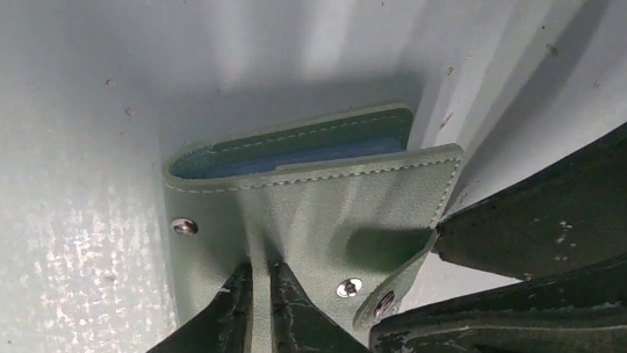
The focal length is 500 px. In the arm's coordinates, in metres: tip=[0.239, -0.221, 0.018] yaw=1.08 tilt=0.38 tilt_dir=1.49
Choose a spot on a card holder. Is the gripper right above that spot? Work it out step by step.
Card holder: pixel (328, 204)
Going straight down, the gripper lands at: (247, 249)
Gap right in the image ~ 0.018 m
Gap up in the image ~ 0.026 m
Image right, in the arm's axes = (cos(yaw), sin(yaw)) = (cos(1.08), sin(1.08)) = (0.471, 0.882)
Image up, in the arm's axes = (-sin(yaw), cos(yaw)) = (-0.882, 0.471)
Move = gap right * image right + gap up * image up = 0.018 * (0.471, 0.882) + 0.026 * (-0.882, 0.471) = (-0.014, 0.028) m
Goal = tip + move = (0.239, -0.221) + (-0.014, 0.028) = (0.225, -0.193) m
Distance to move = sqrt((-0.014)**2 + 0.028**2) = 0.031 m
Lined up (within 0.02 m)? 0.031 >= 0.02, so no
